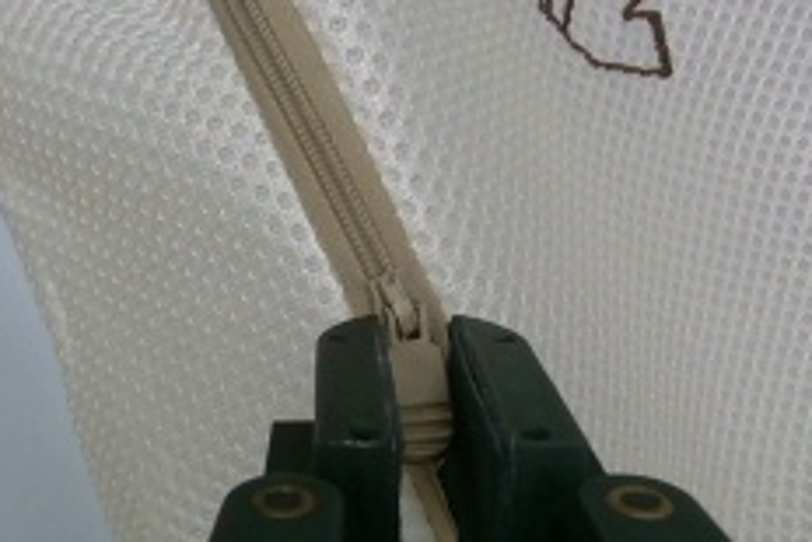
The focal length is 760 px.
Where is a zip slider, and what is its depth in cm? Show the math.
Location: (418, 372)
Edges: (394, 270), (437, 461)
Size in the image = sqrt((437 - 394)**2 + (461 - 270)**2) = 196 px
True size ~ 2.6 cm
Distance = focal length * true size / size in the image = 760 * 2.6 / 196 = 10.1 cm
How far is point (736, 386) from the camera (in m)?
0.16
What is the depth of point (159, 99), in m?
0.12
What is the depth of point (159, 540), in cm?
13.2
